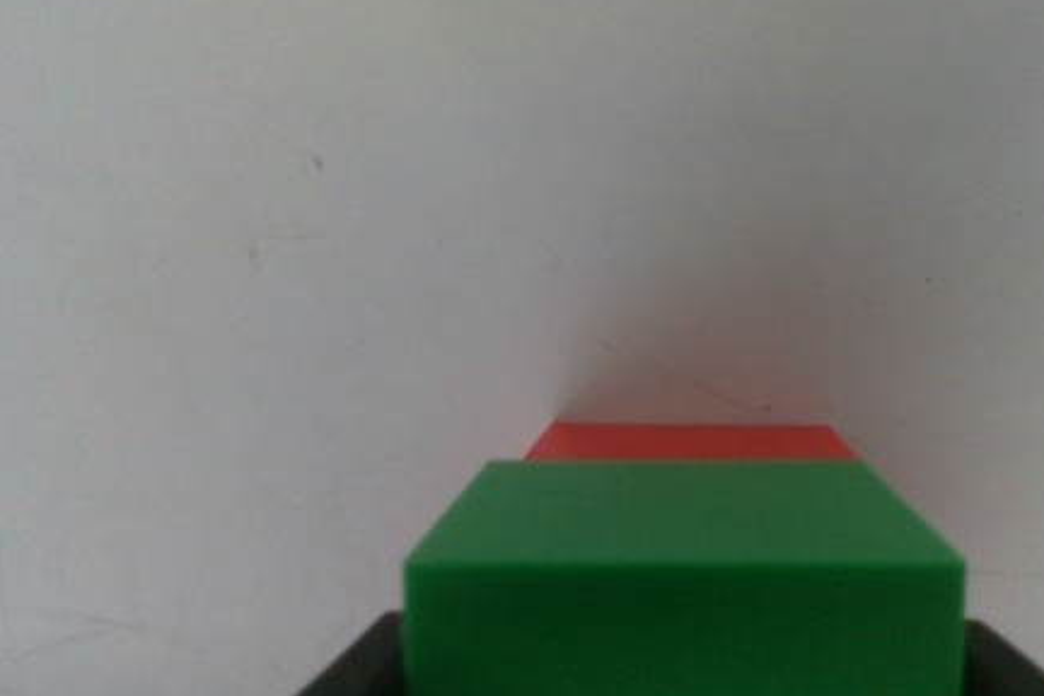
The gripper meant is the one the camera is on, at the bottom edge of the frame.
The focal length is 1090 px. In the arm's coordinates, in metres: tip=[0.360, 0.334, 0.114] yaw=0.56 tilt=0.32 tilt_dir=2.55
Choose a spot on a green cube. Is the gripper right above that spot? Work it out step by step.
Green cube: pixel (682, 624)
Going straight down, the gripper lands at: (677, 692)
Gap right in the picture ≈ 0.001 m
Gap up in the picture ≈ 0.010 m
Picture right, in the arm's axes = (cos(yaw), sin(yaw)) = (cos(0.56), sin(0.56)) = (0.847, 0.531)
Picture up, in the arm's axes = (-sin(yaw), cos(yaw)) = (-0.531, 0.847)
Move = gap right × picture right + gap up × picture up = 0.001 × (0.847, 0.531) + 0.010 × (-0.531, 0.847) = (-0.004, 0.009) m
Target = tip + move = (0.360, 0.334) + (-0.004, 0.009) = (0.356, 0.343) m
Distance to move = √((-0.004)² + 0.009²) = 0.010 m
Lined up (within 0.02 m)? 0.010 < 0.02, so yes
